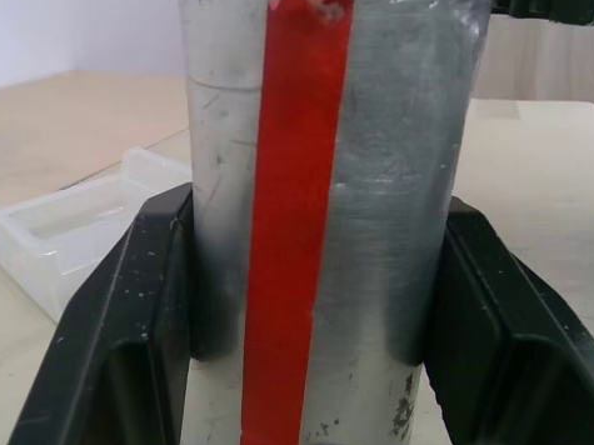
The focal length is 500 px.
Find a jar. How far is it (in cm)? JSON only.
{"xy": [330, 184], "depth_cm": 6.0}
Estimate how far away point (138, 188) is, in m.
0.302
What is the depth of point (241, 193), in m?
0.066
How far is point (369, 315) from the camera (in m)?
0.069
